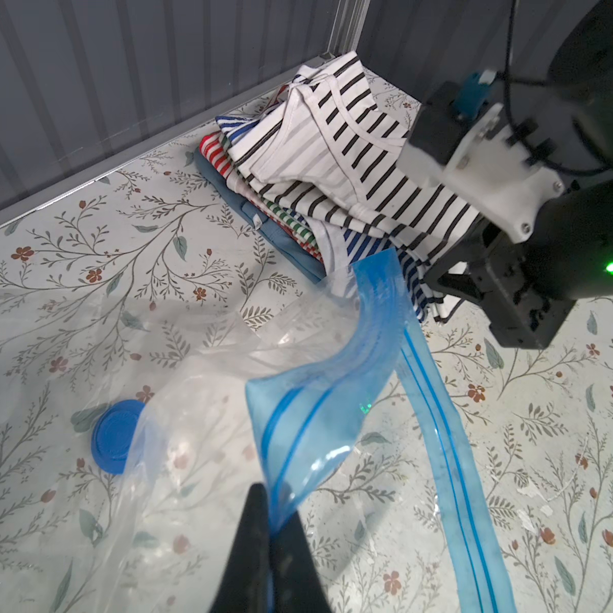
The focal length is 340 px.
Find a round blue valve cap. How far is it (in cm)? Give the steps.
Position in the image: (117, 434)
Edge pixels: (93, 427), (132, 439)
Size in the image = sqrt((132 - 93)^2 + (439 - 427)^2) = 41 px
Real size: about 3.1 cm
Distance from the camera = focal length * real size / size in the image = 340 * 3.1 / 41 = 25.7 cm
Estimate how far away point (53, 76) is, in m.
0.35
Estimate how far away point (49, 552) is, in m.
0.23
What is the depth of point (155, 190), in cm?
40.7
